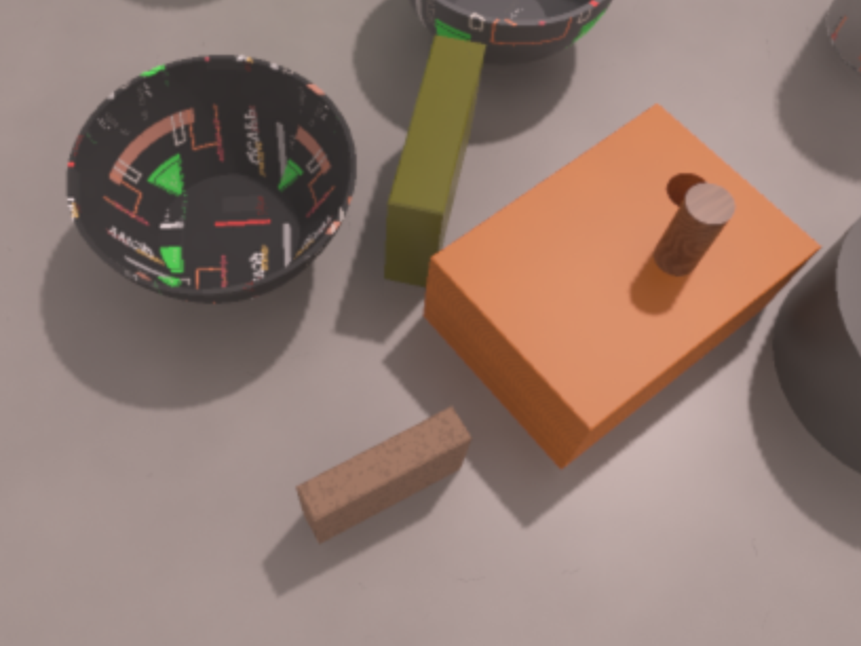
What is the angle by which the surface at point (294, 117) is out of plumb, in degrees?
About 25 deg.
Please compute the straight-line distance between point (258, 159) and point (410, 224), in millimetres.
About 85 mm.
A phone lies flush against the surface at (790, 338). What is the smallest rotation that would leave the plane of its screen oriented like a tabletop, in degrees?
About 90 deg.
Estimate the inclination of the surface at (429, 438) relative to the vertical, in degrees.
About 90 deg.
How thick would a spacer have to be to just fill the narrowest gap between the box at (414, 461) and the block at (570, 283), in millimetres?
About 27 mm.
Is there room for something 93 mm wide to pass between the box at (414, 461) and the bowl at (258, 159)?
No.
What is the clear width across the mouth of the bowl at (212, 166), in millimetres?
About 99 mm.
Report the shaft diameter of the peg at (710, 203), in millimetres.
About 15 mm.
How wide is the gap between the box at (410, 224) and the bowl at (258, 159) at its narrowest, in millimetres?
About 13 mm.
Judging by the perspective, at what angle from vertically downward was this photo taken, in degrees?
About 27 deg.
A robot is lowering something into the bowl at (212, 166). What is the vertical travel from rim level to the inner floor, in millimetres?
About 43 mm.
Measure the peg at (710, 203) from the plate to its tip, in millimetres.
About 32 mm.
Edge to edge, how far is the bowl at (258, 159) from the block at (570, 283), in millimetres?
About 33 mm.
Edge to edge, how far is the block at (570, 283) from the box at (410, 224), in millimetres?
About 6 mm.
